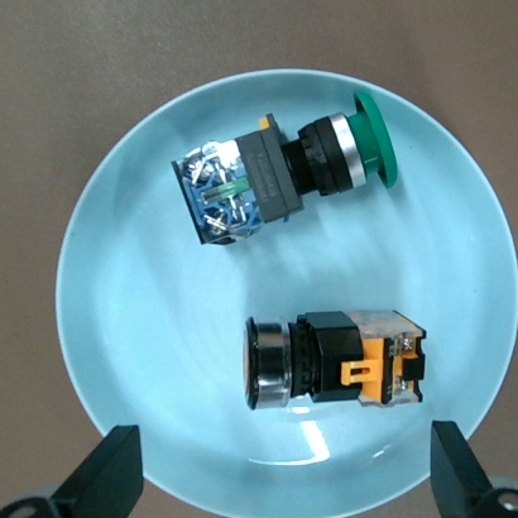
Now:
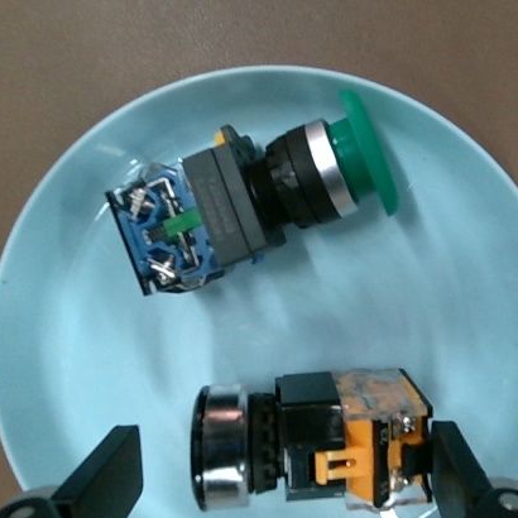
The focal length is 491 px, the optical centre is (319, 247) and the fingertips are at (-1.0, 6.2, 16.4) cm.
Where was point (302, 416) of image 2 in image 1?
[330, 336]
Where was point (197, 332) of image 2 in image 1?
[229, 280]
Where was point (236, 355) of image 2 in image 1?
[263, 298]
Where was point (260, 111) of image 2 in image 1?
[285, 104]
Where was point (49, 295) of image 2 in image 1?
[104, 245]
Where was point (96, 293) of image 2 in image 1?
[142, 247]
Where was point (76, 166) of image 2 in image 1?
[137, 141]
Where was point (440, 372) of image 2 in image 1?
[417, 313]
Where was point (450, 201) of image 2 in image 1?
[429, 180]
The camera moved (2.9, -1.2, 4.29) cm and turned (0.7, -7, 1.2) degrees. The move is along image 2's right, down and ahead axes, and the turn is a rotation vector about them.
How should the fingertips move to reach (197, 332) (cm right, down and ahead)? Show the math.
Same point in image 1: (229, 280)
Lens distortion: small
Without the rotation = (229, 280) rotated by (-0.7, 7, -1.2) degrees = (291, 287)
Parallax in x = 291 − 197 = 94 px
Pixels from centre = 291 − 319 = -28 px
Depth = (focal length × move right − pixels from centre × move ahead) ÷ parallax = (491 × 2.9 − (-28) × 4.29) ÷ 94 = (1423.9 − (-120.12)) ÷ 94 = 1544.02 ÷ 94 = 16.4 cm
Right of the camera = (x − centre x) × depth ÷ focal length = (197 − 319) × 16.4 ÷ 491 = -4.1 cm
Down from the camera = (y − centre y) × depth ÷ focal length = (332 − 247) × 16.4 ÷ 491 = 2.8 cm
Offset = (right, down, depth) − fingertips = (-4.1, 2.8, 16.4) − (-1.0, 6.2, 16.4) = (-3.1, -3.4, 0.0) cm
Between the fingers? no
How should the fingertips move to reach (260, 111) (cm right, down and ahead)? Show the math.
Same point in image 1: (285, 104)
Lens distortion: small
Without the rotation = (285, 104) rotated by (-0.7, 7, -1.2) degrees = (342, 111)
Parallax in x = 342 − 260 = 82 px
Pixels from centre = 342 − 319 = 23 px
Depth = (focal length × move right − pixels from centre × move ahead) ÷ parallax = (491 × 2.9 − 23 × 4.29) ÷ 82 = (1423.9 − 98.67) ÷ 82 = 1325.23 ÷ 82 = 16.2 cm
Right of the camera = (x − centre x) × depth ÷ focal length = (260 − 319) × 16.2 ÷ 491 = -1.9 cm
Down from the camera = (y − centre y) × depth ÷ focal length = (111 − 247) × 16.2 ÷ 491 = -4.5 cm
Offset = (right, down, depth) − fingertips = (-1.9, -4.5, 16.2) − (-1.0, 6.2, 16.4) = (-0.9, -10.7, -0.2) cm
Between the fingers? no
